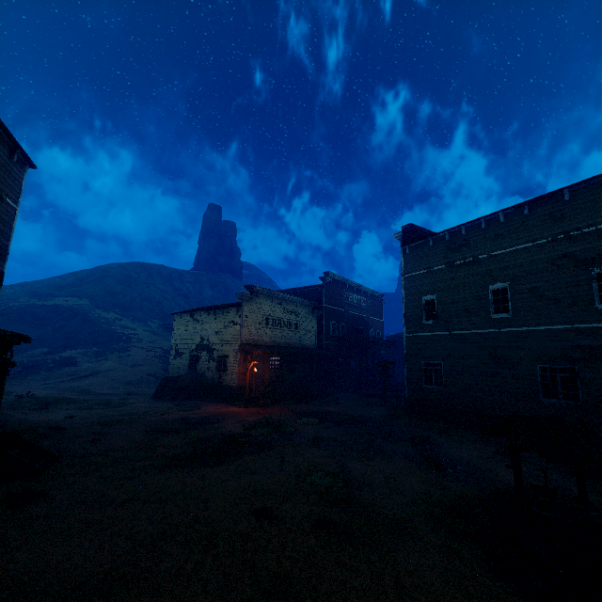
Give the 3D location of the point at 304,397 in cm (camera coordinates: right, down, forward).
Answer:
(25, 747, 2331)

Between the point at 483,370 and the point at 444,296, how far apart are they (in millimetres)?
4570

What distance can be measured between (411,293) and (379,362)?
7211 millimetres

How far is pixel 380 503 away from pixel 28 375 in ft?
133

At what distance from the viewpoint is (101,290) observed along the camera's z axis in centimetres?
5806

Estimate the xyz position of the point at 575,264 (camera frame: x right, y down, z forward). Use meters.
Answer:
(11.73, -1.55, 12.88)

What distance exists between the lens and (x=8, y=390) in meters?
23.4

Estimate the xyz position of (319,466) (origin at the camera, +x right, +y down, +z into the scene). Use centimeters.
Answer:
(57, 510, 930)

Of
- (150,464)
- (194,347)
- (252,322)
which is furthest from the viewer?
(194,347)

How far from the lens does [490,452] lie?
455 inches

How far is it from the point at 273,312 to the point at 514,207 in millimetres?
18135

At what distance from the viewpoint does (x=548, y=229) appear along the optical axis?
13.8 meters

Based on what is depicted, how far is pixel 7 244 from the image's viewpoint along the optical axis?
12070mm

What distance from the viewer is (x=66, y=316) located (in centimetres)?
4525

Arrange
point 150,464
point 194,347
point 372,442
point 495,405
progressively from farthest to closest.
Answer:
point 194,347 → point 495,405 → point 372,442 → point 150,464

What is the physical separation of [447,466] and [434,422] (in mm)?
6785

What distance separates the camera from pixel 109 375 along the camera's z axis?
31.0m

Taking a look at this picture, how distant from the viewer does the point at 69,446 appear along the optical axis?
34.6 feet

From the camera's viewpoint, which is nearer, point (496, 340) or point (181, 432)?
point (181, 432)

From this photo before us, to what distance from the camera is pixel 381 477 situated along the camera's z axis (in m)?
8.78

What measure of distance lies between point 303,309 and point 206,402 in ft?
40.9

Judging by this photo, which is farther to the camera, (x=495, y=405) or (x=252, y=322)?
(x=252, y=322)
